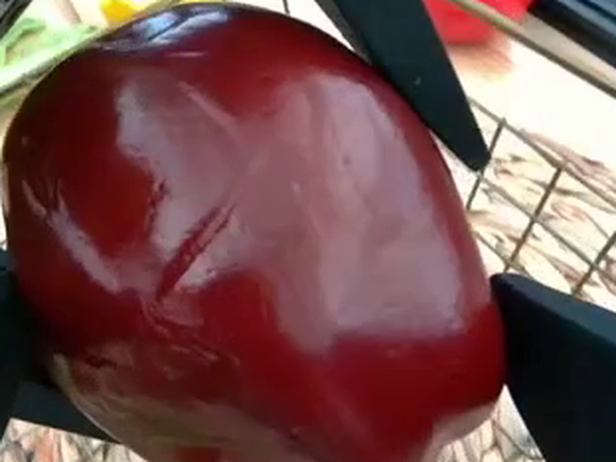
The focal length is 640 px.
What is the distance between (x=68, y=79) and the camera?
0.087 meters

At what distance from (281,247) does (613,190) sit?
0.297m

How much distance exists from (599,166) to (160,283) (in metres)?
0.317

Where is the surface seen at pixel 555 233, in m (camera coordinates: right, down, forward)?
(0.111, 0.001, 0.313)

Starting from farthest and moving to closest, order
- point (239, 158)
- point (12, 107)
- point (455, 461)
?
point (12, 107) > point (455, 461) > point (239, 158)

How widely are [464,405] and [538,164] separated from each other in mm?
275

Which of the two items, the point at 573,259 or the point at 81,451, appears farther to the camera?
the point at 573,259

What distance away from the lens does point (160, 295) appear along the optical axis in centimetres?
8.0

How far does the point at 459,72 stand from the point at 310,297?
1.118 feet

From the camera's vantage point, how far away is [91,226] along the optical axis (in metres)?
0.082

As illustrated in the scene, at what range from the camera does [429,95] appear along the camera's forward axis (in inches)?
4.25

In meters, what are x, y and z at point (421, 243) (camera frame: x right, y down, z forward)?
(0.015, 0.002, 0.093)

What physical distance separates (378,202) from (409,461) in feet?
0.117

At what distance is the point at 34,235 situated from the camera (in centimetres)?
8.5

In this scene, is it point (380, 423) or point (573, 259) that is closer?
point (380, 423)

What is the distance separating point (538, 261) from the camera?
314 millimetres

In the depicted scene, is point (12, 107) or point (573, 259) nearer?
point (573, 259)

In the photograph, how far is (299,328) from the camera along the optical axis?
0.083 m

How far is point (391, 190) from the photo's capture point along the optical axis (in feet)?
0.300

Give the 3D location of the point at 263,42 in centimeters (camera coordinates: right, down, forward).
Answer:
(-0.6, -2.7, 8.9)

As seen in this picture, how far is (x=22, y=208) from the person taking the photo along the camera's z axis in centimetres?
8.7

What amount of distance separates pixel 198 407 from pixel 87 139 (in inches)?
1.54

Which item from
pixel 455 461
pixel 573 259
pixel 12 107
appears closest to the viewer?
pixel 455 461
